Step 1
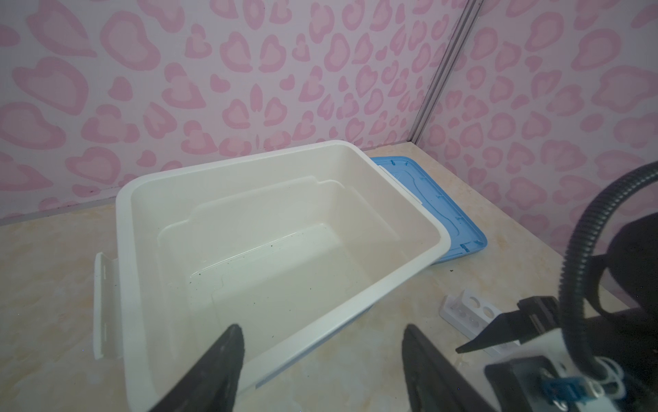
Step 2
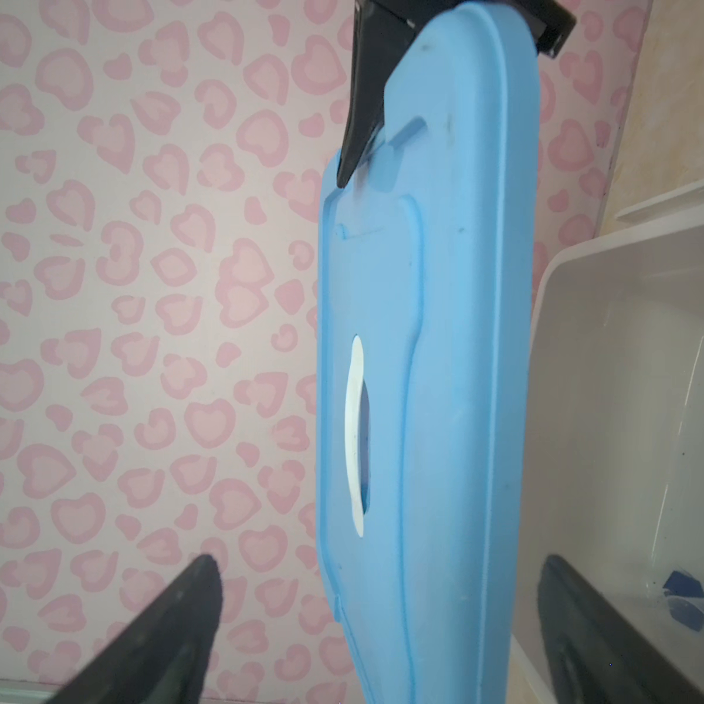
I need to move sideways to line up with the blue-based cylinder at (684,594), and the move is 289 mm right.
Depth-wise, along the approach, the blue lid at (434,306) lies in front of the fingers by 53 mm.
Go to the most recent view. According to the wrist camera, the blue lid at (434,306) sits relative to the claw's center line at 45 mm up.
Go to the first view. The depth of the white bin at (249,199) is 352 mm.
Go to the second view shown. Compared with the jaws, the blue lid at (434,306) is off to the right.
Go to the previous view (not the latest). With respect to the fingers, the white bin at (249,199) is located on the left.
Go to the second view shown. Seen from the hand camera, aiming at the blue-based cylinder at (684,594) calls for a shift down.
